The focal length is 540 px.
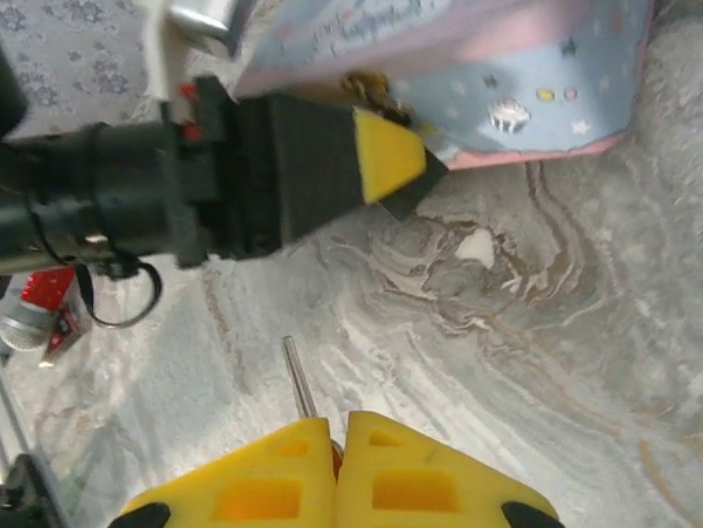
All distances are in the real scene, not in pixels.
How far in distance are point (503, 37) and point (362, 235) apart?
0.155m

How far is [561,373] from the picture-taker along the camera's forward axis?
21.5 centimetres

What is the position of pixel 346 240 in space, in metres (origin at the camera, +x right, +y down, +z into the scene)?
(-0.004, -0.014, 0.319)

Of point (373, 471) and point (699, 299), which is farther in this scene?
point (699, 299)

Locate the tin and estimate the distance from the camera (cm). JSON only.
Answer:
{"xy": [547, 36], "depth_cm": 17.1}

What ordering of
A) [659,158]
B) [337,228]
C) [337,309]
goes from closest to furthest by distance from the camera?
[659,158] < [337,309] < [337,228]

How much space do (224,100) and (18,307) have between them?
1.473 ft

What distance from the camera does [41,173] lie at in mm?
195

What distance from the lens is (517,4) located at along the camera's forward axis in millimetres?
165

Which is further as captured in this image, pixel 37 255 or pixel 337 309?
pixel 337 309

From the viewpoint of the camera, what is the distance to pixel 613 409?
0.199 metres

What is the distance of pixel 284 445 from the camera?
81 mm

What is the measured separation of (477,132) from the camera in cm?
22.1

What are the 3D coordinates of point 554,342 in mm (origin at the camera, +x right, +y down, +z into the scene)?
(82, 31, 221)

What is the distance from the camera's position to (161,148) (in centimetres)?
19.9

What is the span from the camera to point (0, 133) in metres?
0.179

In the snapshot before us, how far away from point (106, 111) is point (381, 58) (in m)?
0.572

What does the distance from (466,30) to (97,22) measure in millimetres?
611

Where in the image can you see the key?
[293,376]
